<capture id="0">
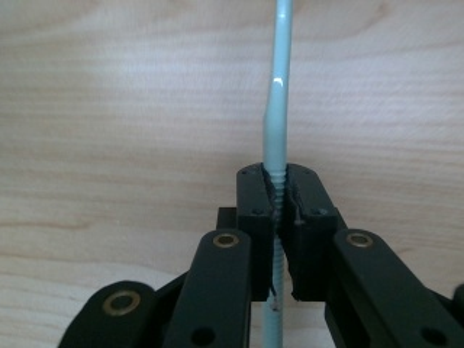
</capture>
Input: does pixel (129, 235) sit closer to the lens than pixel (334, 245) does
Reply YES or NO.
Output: NO
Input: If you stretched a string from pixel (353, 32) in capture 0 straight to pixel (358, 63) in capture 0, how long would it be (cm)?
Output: 1.2 centimetres
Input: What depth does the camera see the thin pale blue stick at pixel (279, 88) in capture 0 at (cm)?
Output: 11.9 centimetres
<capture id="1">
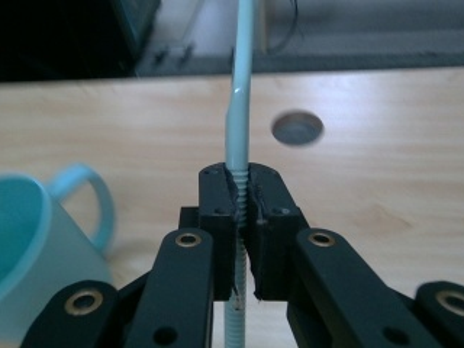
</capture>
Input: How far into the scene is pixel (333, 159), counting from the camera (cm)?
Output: 27.9 centimetres
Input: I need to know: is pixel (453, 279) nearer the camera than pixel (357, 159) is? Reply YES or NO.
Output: YES
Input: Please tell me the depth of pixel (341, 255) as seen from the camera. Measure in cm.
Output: 6.7 centimetres
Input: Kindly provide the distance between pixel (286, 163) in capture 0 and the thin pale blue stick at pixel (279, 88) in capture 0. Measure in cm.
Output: 2.9 centimetres
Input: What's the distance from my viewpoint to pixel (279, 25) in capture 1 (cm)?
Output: 162.8 centimetres
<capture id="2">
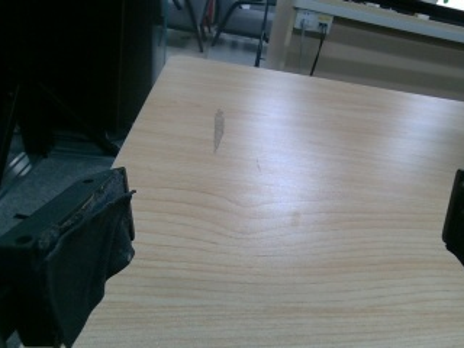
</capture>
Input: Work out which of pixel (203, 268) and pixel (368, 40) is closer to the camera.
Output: pixel (203, 268)
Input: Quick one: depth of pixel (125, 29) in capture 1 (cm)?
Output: 145.5 centimetres
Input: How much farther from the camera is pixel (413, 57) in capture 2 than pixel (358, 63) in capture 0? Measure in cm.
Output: 118.7 centimetres
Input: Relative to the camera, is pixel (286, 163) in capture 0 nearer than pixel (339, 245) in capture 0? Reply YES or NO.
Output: NO
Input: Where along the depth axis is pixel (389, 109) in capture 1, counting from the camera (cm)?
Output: 30.7 centimetres
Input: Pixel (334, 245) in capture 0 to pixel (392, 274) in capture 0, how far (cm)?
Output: 1.4 centimetres
